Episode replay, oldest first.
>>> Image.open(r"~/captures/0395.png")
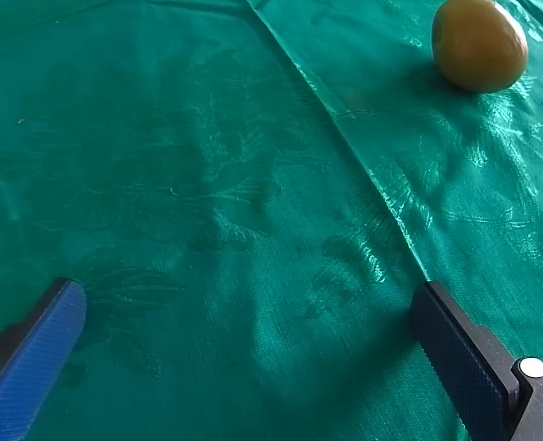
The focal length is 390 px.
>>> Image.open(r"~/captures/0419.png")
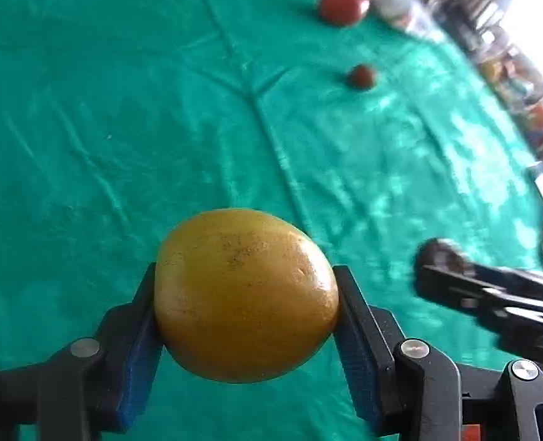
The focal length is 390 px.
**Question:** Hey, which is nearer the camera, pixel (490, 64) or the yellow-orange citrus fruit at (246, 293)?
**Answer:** The yellow-orange citrus fruit at (246, 293).

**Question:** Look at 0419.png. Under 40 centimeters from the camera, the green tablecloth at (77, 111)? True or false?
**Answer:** True.

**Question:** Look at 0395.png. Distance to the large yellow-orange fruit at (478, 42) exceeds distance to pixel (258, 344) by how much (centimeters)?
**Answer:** 3.4 centimeters.

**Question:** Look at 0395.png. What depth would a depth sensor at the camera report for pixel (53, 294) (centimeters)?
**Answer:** 9.5 centimeters.

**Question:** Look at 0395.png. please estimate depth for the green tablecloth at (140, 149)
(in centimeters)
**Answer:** 14.1 centimeters.

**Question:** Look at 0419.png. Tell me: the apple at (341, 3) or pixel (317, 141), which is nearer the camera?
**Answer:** Pixel (317, 141).

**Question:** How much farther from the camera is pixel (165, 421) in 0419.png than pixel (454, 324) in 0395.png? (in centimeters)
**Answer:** 9.2 centimeters.

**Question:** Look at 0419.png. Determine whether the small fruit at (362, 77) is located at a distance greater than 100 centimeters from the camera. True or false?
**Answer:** False.

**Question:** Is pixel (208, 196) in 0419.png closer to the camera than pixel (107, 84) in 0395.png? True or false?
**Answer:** False.

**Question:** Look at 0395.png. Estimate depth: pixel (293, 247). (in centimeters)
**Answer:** 12.5 centimeters.

